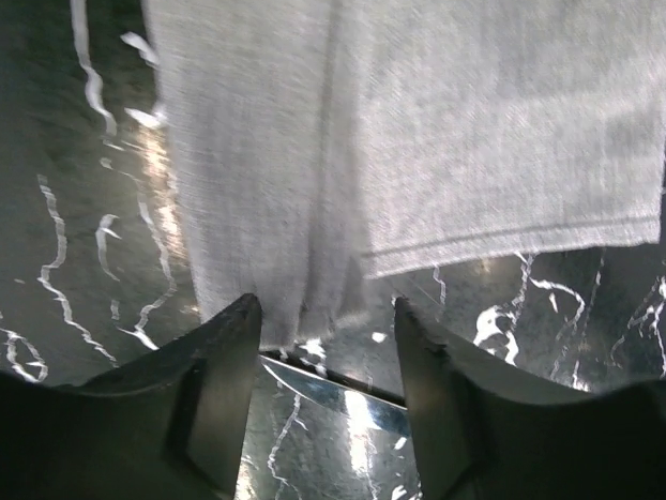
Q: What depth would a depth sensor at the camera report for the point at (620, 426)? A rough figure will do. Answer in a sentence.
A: From where the picture was taken, the point at (620, 426) is about 0.04 m away.
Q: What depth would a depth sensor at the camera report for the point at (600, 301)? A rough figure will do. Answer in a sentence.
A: From where the picture was taken, the point at (600, 301) is about 0.21 m away.
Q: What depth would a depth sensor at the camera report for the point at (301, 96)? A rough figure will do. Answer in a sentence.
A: From where the picture was taken, the point at (301, 96) is about 0.15 m away.
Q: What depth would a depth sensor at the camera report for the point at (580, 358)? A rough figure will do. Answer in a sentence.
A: From where the picture was taken, the point at (580, 358) is about 0.23 m away.
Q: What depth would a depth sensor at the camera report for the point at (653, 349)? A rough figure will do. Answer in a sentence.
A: From where the picture was taken, the point at (653, 349) is about 0.23 m away.
